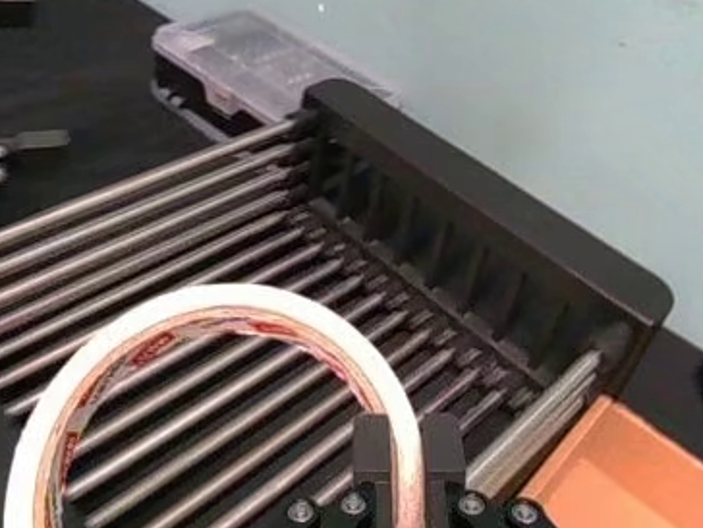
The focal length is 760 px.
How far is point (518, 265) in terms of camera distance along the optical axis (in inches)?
13.64

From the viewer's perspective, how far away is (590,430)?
328 millimetres

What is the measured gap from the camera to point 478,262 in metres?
0.365

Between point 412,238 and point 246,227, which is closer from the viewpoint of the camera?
point 412,238

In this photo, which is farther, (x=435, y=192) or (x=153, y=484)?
(x=435, y=192)

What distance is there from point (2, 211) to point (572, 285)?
1.031 feet

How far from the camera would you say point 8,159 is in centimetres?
29.6

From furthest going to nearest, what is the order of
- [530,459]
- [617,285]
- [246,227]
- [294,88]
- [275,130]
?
[294,88] → [246,227] → [275,130] → [617,285] → [530,459]

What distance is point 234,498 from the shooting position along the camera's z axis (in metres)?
0.318

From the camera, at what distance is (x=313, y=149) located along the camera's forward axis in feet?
1.387

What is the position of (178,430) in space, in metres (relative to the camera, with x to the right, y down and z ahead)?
(-0.072, 0.069, 0.329)

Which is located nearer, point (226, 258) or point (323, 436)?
point (323, 436)

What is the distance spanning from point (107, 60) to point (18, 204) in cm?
18.6

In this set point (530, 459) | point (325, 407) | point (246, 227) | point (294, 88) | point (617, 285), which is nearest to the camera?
point (530, 459)

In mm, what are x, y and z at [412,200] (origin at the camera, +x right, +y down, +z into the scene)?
(31, -32, 380)

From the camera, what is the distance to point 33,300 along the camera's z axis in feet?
1.141

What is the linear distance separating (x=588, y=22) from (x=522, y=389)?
0.637ft

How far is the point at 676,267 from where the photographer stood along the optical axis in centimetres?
41.5

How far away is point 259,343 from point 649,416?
200 mm

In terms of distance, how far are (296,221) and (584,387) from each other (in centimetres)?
19.6

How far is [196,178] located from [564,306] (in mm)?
186

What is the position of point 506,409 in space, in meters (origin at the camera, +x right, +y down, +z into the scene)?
(0.074, 0.069, 0.366)

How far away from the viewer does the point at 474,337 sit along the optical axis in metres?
0.385
